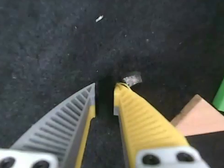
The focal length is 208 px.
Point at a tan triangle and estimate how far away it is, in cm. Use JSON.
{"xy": [200, 116], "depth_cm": 13.0}
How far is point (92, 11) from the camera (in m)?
0.115
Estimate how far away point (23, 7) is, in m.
0.114
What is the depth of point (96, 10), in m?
0.115
